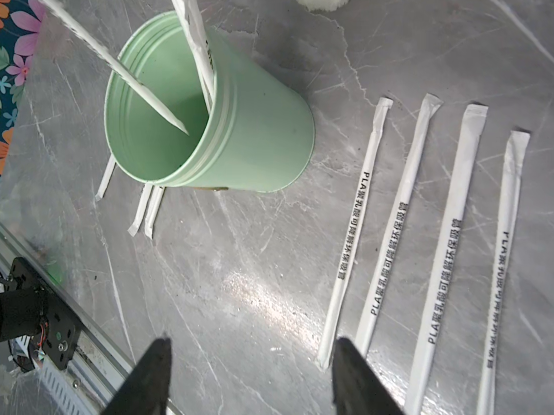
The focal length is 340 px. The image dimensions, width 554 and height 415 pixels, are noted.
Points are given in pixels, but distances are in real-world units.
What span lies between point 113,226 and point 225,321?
0.206m

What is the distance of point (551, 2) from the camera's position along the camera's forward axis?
0.815 feet

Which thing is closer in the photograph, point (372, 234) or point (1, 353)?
point (372, 234)

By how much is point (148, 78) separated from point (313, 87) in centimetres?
15.8

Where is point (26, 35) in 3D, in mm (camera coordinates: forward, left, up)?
(589, 502, 320)

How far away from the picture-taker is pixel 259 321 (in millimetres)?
348

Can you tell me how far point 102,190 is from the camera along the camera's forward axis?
0.456 metres

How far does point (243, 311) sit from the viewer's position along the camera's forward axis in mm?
356

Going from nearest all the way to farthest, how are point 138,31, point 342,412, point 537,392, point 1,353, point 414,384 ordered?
point 342,412 → point 138,31 → point 537,392 → point 414,384 → point 1,353

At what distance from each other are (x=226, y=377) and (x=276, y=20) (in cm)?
35.3

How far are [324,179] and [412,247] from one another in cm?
8.9

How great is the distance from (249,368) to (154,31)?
11.85 inches

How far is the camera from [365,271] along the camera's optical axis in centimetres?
30.5

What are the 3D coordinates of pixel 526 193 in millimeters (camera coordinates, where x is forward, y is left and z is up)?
(258, -173, 11)

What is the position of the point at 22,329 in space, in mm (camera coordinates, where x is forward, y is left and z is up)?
(469, 368, -163)

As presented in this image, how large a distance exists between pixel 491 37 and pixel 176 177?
255 mm

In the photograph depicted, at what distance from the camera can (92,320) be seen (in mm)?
463

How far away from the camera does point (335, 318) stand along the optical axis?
0.315m

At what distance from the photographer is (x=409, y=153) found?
28.9cm

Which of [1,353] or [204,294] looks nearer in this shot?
[204,294]

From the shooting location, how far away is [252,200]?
0.352 meters

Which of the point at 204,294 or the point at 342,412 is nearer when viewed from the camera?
the point at 342,412

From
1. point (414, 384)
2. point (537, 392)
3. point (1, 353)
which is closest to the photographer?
point (537, 392)
